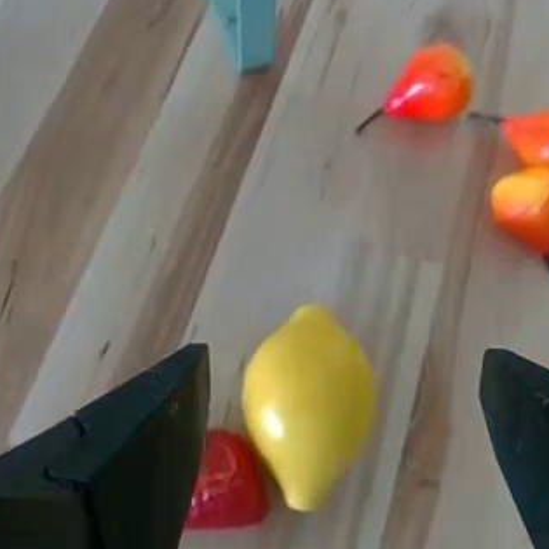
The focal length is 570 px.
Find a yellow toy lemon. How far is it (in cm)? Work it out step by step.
Position in the image: (311, 375)
Edges: (260, 454), (365, 355)
Size in pixels = √((365 − 260)² + (454 − 355)²) = 144 px
Real size ≈ 4.5 cm
Depth = focal length × real size ÷ size in pixels = 570 × 4.5 ÷ 144 = 17.8 cm
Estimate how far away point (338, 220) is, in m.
0.23
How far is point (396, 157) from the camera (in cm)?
24.0
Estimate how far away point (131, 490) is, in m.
0.07
